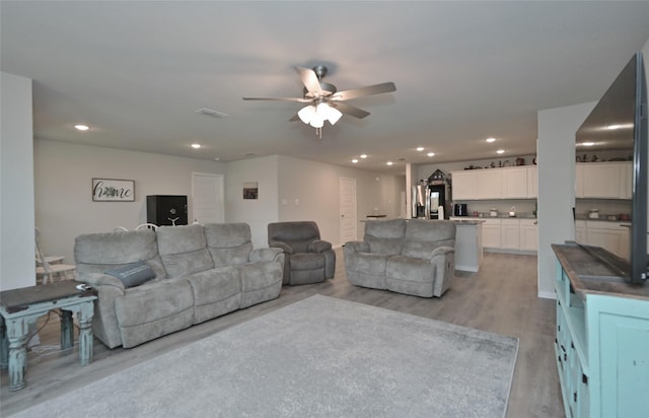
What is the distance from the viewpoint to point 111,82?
282cm

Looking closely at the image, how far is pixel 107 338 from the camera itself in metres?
2.59

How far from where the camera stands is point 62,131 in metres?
4.55

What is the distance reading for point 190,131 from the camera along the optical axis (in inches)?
183

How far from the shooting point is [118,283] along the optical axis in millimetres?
2691

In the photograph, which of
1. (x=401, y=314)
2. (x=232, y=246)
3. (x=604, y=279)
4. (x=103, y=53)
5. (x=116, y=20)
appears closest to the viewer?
(x=604, y=279)

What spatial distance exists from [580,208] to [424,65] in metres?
1.68

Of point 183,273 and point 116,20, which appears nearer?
point 116,20

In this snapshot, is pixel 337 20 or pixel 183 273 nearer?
pixel 337 20

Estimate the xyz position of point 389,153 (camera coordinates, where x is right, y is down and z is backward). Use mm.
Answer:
(1528, -1291, -6918)

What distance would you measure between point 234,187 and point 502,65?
649 centimetres

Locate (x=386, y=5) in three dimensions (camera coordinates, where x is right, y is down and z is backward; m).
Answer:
(0.37, -1.20, -1.75)

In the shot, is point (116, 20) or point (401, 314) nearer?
point (116, 20)

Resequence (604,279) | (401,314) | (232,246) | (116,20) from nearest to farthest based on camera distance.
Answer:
(604,279), (116,20), (401,314), (232,246)

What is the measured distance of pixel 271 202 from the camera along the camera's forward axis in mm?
6840

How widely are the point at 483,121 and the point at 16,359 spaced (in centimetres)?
544

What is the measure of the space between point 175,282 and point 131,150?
4.39 metres

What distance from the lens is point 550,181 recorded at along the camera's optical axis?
380cm

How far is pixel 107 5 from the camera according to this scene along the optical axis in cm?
173

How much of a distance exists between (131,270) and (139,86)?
6.01 feet

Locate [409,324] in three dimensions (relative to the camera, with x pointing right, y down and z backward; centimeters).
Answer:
(87, 118, -303)

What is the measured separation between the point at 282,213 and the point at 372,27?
5229mm

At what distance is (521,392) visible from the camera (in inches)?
77.5
